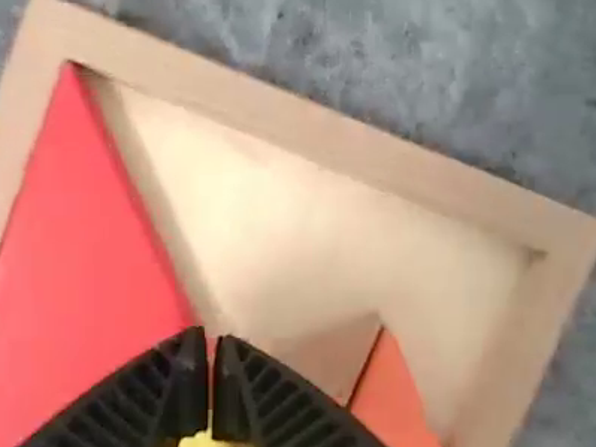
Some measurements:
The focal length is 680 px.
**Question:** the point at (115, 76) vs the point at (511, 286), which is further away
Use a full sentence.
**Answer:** Between the point at (115, 76) and the point at (511, 286), the more distant from the lens is the point at (511, 286).

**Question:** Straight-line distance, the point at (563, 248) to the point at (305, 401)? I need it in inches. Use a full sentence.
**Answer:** The straight-line distance between the point at (563, 248) and the point at (305, 401) is 2.7 inches.

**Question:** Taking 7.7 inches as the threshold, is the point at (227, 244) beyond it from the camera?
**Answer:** No.

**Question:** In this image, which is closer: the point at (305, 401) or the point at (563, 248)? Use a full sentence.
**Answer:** Of the point at (305, 401) and the point at (563, 248), the shallower in depth is the point at (305, 401).

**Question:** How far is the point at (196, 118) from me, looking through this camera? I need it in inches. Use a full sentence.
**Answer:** Seen from the camera, the point at (196, 118) lies at a depth of 5.4 inches.

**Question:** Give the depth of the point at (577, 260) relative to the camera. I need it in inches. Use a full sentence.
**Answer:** As far as I can tell, the point at (577, 260) is 5.7 inches from the camera.

